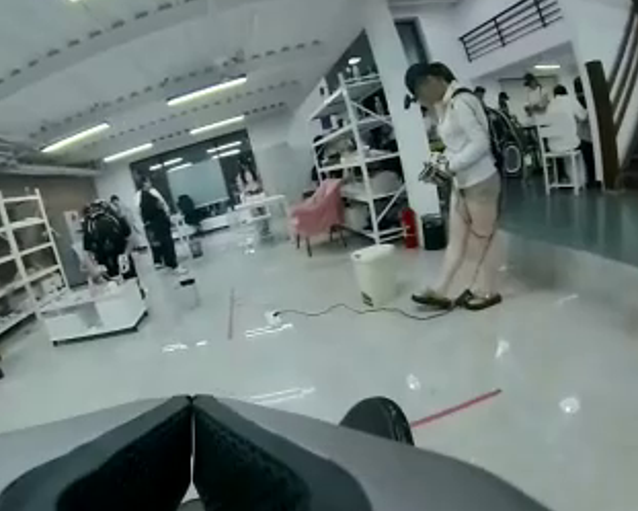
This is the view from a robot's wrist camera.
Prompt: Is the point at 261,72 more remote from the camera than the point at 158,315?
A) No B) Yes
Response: B

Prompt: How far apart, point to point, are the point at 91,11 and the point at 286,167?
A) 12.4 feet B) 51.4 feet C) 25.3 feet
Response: A

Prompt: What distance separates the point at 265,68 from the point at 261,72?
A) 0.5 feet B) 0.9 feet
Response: B

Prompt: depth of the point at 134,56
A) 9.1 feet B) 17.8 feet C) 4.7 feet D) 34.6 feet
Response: A

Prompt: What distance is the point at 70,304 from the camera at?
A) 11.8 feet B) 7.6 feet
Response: B

